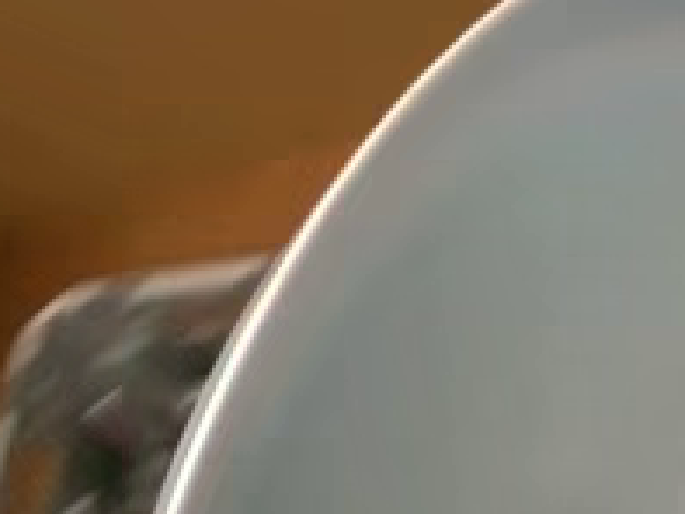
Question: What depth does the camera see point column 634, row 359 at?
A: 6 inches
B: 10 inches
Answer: A

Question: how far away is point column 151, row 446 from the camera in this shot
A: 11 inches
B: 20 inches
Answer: B

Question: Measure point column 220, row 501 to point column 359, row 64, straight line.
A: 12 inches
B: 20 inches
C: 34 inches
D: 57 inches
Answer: B

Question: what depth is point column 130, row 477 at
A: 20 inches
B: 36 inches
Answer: A

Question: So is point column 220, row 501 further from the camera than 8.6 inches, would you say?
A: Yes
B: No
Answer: B

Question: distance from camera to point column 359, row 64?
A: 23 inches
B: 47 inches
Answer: A

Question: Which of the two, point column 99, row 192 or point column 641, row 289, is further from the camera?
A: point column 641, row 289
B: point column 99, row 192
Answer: B

